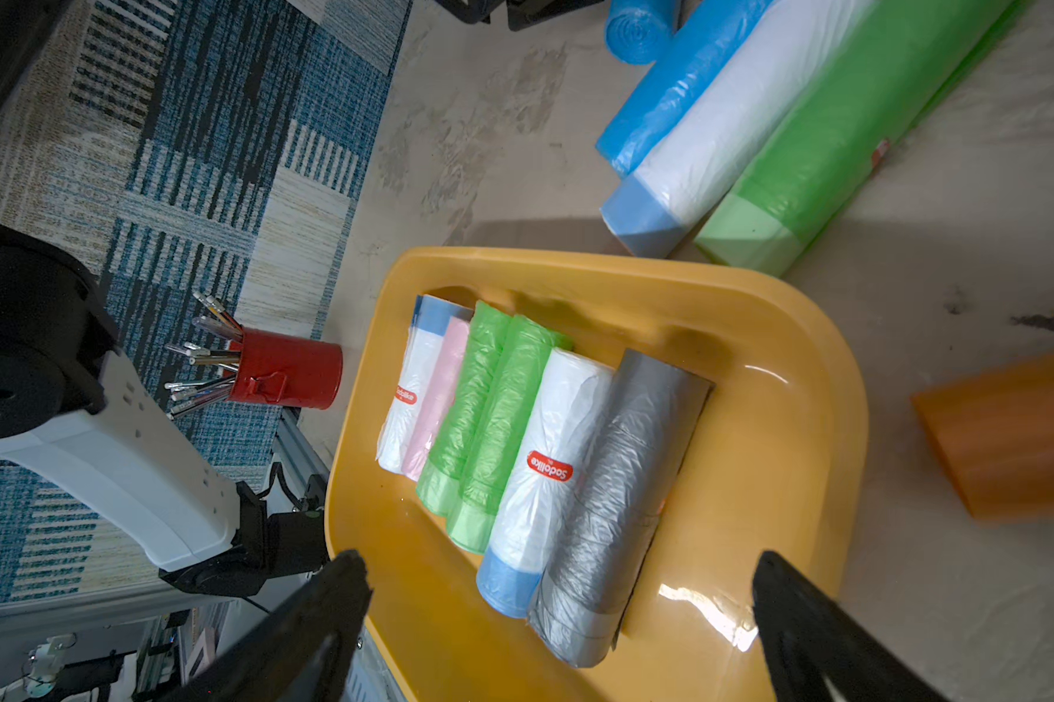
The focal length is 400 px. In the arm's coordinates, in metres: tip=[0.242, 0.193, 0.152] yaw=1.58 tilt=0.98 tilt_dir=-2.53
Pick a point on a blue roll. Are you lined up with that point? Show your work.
Blue roll: pixel (716, 30)
Going straight down, the gripper lands at: (742, 527)
Error right in the picture ~ 0.029 m (as if seen from straight overhead; perspective puts the point's pixel left of the landing spot)
Error up in the picture ~ 0.237 m
Picture right, in the arm's axes = (cos(yaw), sin(yaw)) = (cos(1.58), sin(1.58)) = (-0.009, 1.000)
Picture up, in the arm's axes = (-sin(yaw), cos(yaw)) = (-1.000, -0.009)
Move = error right * picture right + error up * picture up = 0.029 * (-0.009, 1.000) + 0.237 * (-1.000, -0.009) = (-0.237, 0.027) m
Target = tip + move = (0.242, 0.193) + (-0.237, 0.027) = (0.005, 0.220) m
Length of the move = sqrt((-0.237)**2 + 0.027**2) = 0.239 m
Lined up (within 0.02 m)? 0.239 >= 0.02, so no
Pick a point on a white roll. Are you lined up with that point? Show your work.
White roll: pixel (689, 170)
Going straight down, the gripper lands at: (742, 527)
Error right in the picture ~ 0.006 m (as if seen from straight overhead; perspective puts the point's pixel left of the landing spot)
Error up in the picture ~ 0.168 m
Picture right, in the arm's axes = (cos(yaw), sin(yaw)) = (cos(1.58), sin(1.58)) = (-0.009, 1.000)
Picture up, in the arm's axes = (-sin(yaw), cos(yaw)) = (-1.000, -0.009)
Move = error right * picture right + error up * picture up = 0.006 * (-0.009, 1.000) + 0.168 * (-1.000, -0.009) = (-0.168, 0.004) m
Target = tip + move = (0.242, 0.193) + (-0.168, 0.004) = (0.074, 0.197) m
Length of the move = sqrt((-0.168)**2 + 0.004**2) = 0.168 m
Lined up (within 0.02 m)? 0.168 >= 0.02, so no
